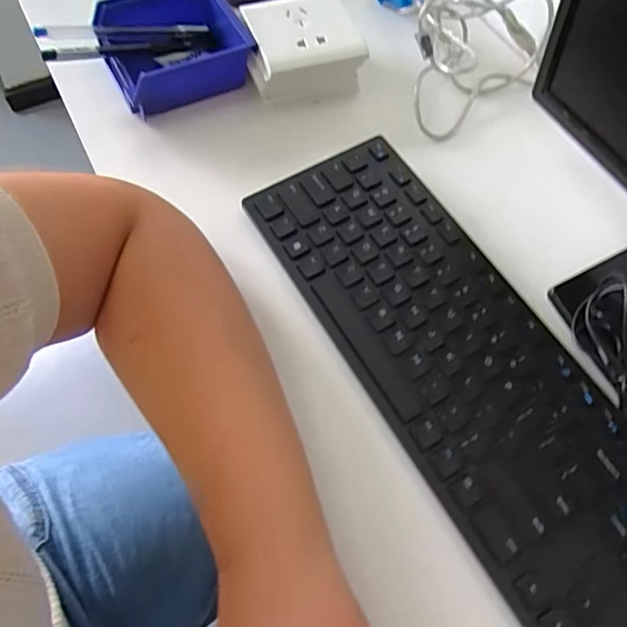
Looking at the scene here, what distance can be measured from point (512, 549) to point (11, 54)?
1456mm

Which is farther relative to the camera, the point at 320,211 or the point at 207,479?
the point at 320,211

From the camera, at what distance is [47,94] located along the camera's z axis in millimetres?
1301

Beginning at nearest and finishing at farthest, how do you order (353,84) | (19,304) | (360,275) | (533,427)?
(19,304)
(533,427)
(360,275)
(353,84)

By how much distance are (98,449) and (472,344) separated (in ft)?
1.237

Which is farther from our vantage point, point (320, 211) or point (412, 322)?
point (320, 211)

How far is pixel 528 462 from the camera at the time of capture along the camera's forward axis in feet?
1.066

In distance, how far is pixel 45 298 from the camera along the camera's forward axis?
27.2 cm

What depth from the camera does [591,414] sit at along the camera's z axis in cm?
33.7

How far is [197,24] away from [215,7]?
0.025 metres

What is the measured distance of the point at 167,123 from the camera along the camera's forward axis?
18.36 inches

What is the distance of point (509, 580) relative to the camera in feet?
0.981

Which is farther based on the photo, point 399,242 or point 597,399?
point 399,242

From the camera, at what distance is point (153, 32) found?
0.463 meters

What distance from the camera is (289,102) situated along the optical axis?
1.527ft

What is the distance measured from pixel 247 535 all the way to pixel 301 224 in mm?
216

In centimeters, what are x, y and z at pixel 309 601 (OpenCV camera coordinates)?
(-0.2, 13.1, 25.3)

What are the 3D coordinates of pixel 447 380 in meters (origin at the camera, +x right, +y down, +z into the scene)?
(0.084, 0.041, 0.345)

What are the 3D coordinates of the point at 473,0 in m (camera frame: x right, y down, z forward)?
(0.136, -0.265, 0.457)

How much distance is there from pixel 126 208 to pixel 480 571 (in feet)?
0.926

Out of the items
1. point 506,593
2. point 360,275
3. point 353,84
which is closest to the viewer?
point 506,593

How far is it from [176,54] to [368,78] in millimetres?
170

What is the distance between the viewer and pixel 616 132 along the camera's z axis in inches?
20.76
